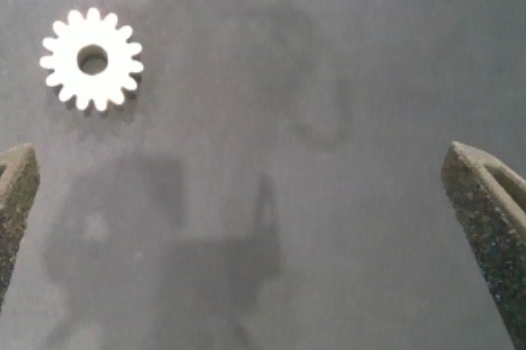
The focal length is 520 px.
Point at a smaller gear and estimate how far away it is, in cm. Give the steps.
Location: (94, 65)
Edges: (55, 23), (123, 91)
Size in pixels = sqrt((123 - 55)^2 + (91 - 23)^2) = 96 px
True size: about 4.7 cm
Depth = focal length * true size / size in pixels = 520 * 4.7 / 96 = 25.5 cm
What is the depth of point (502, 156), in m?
0.325
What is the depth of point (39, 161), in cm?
28.8
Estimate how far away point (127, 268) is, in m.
0.299
